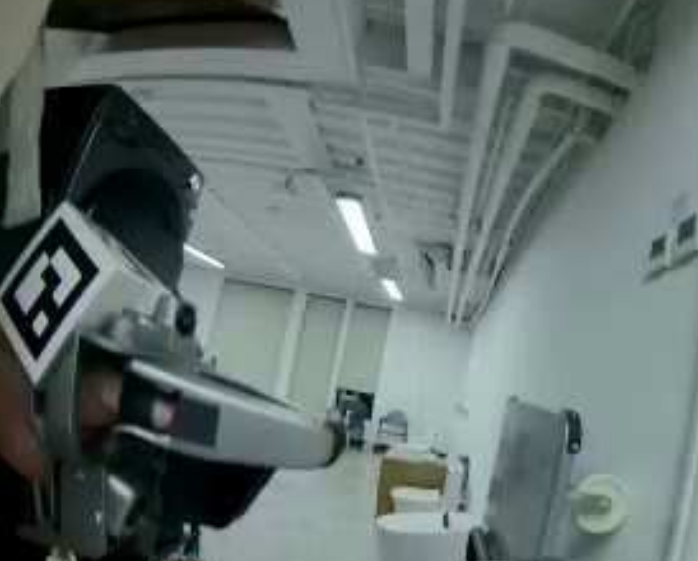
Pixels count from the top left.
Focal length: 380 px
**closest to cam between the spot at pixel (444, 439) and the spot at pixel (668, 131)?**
spot at pixel (668, 131)

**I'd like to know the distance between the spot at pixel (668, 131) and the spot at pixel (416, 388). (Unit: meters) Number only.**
4.05

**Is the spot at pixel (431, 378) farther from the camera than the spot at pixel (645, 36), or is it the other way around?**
spot at pixel (431, 378)

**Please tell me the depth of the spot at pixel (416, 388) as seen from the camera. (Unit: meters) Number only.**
4.42

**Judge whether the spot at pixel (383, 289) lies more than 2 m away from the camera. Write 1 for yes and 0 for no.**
1

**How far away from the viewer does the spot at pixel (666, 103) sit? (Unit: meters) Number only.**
0.79

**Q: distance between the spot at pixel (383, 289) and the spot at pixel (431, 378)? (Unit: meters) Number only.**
1.22

